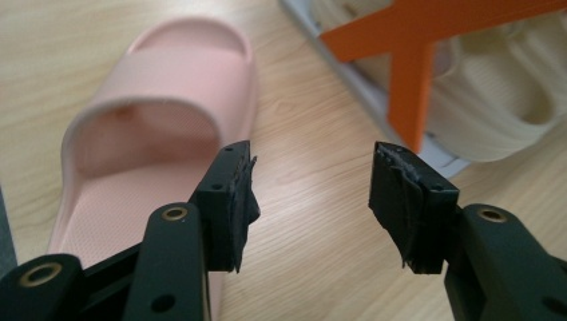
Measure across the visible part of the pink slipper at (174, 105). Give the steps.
Physical span: about 18.5 cm
Opposite edges: (54, 229), (243, 36)
Apparent span = sqrt((243 - 54)^2 + (229 - 36)^2) = 270 px
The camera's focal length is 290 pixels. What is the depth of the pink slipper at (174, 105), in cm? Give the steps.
Depth = focal length * physical span / apparent span = 290 * 18.5 / 270 = 19.9 cm
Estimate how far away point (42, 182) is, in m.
0.185
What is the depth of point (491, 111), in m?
0.213
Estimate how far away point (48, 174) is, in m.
0.188
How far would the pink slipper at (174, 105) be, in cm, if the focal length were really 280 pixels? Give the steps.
Depth = focal length * physical span / apparent span = 280 * 18.5 / 270 = 19.2 cm
